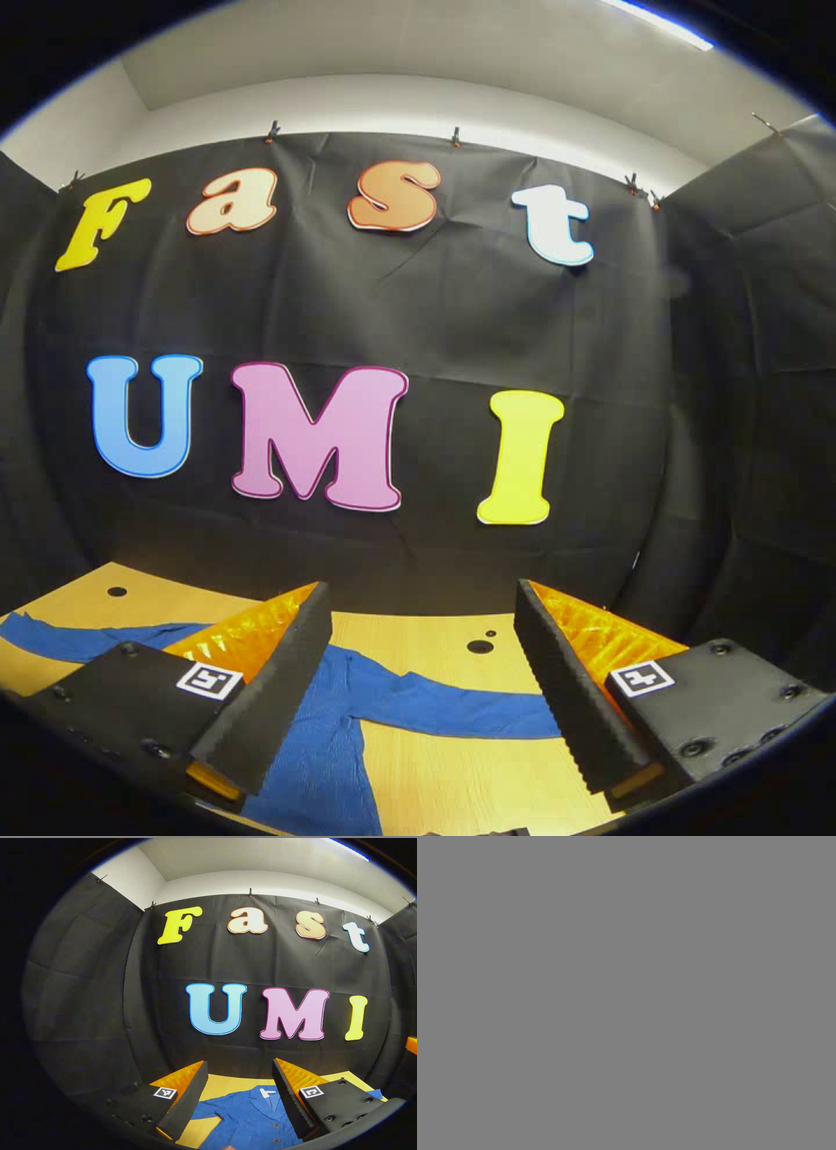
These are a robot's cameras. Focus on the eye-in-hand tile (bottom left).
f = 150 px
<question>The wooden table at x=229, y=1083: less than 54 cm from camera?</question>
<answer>no</answer>
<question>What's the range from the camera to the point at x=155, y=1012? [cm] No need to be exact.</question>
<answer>98 cm</answer>
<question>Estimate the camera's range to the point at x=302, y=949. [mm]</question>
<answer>674 mm</answer>
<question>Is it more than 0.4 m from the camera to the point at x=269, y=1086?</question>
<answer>yes</answer>
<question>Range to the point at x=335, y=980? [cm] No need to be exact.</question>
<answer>60 cm</answer>
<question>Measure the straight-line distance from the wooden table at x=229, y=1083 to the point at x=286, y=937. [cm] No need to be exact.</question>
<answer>107 cm</answer>
